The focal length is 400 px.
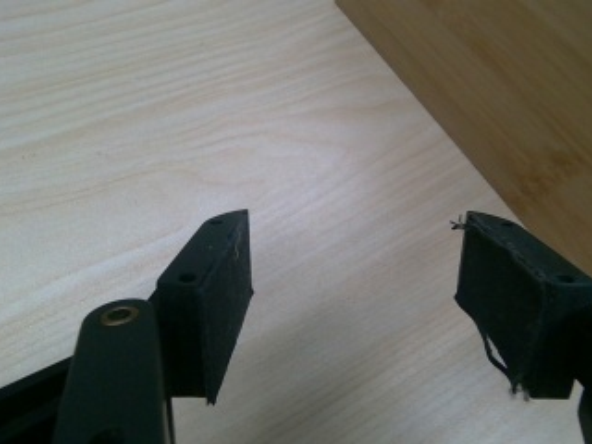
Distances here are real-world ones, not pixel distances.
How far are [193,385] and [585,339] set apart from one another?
2.73 inches

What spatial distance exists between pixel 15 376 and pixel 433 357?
0.405 ft

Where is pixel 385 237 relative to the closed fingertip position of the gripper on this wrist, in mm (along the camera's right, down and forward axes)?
(15, -2, 31)

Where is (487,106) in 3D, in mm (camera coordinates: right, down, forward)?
(70, -42, 142)

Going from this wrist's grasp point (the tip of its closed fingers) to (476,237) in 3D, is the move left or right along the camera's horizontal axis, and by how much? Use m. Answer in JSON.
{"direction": "right", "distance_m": 0.023}

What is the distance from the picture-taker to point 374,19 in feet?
0.60

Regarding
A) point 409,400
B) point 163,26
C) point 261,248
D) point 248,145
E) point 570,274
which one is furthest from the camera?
point 163,26

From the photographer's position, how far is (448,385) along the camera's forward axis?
120 mm

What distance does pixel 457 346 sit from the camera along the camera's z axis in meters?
0.12

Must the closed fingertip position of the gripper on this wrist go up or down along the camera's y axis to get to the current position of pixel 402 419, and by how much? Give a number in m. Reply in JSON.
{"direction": "down", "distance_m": 0.050}

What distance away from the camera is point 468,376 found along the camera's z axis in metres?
0.12

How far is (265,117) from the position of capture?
169mm

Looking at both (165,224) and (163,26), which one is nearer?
(165,224)

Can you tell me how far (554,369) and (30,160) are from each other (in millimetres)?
176

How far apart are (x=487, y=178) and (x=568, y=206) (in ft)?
0.11

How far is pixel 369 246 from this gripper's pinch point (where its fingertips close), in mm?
30

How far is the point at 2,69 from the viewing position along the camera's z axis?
0.18m

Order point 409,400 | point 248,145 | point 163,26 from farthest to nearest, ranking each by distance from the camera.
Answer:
point 163,26
point 248,145
point 409,400

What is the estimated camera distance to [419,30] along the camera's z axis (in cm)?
16.0

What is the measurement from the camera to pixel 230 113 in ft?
0.56

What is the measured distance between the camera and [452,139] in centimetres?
16.6

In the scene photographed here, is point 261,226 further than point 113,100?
No

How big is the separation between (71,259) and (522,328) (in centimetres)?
13.3

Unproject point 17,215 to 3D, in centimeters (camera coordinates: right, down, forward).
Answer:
(-9.6, -0.2, 14.4)

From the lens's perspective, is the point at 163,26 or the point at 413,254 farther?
the point at 163,26

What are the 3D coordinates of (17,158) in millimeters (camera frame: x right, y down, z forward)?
(-103, -24, 156)

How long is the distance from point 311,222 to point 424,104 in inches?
3.08
